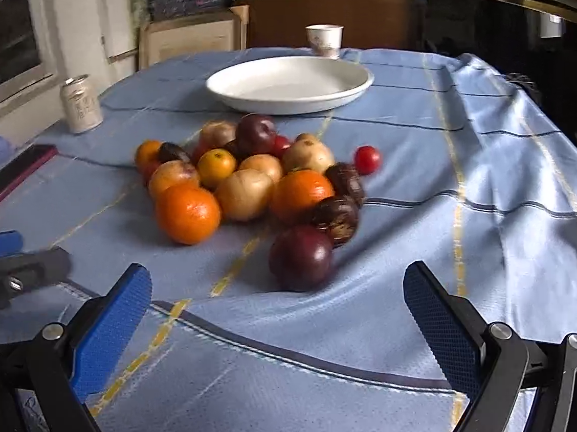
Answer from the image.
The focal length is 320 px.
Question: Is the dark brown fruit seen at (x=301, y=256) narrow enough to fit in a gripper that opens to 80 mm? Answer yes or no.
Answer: Yes

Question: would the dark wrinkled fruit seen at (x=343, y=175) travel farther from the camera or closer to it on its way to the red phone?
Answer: Farther

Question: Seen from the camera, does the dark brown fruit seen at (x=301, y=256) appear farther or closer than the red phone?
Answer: Closer

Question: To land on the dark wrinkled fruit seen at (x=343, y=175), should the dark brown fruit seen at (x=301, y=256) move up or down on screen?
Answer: Up

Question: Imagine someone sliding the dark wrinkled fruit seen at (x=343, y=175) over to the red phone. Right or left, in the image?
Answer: Left

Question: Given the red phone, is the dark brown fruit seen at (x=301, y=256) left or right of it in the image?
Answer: Right

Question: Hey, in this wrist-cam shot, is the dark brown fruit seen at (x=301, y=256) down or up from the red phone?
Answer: Down

